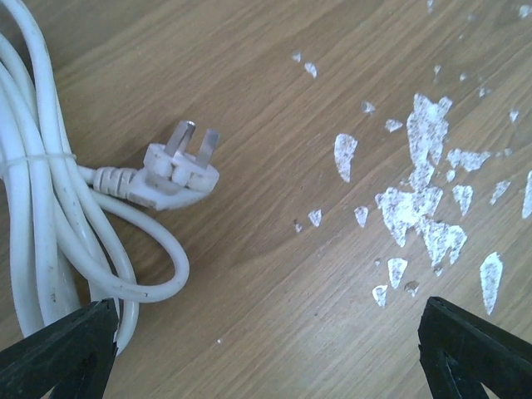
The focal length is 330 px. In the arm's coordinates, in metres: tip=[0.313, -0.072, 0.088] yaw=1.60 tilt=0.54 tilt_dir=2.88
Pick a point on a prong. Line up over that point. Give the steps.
Prong: pixel (179, 139)
Going straight down, the gripper lands at: (242, 278)
Gap right in the picture: about -0.029 m
Gap up in the picture: about 0.067 m
Picture right, in the arm's axes = (cos(yaw), sin(yaw)) = (cos(1.60), sin(1.60)) = (-0.029, 1.000)
Picture up, in the arm's axes = (-sin(yaw), cos(yaw)) = (-1.000, -0.029)
Move = gap right * picture right + gap up * picture up = -0.029 * (-0.029, 1.000) + 0.067 * (-1.000, -0.029) = (-0.066, -0.031) m
Goal = tip + move = (0.313, -0.072) + (-0.066, -0.031) = (0.247, -0.103) m
Distance to move = sqrt((-0.066)^2 + (-0.031)^2) = 0.073 m
Already lined up (within 0.02 m)? 0.073 >= 0.02, so no
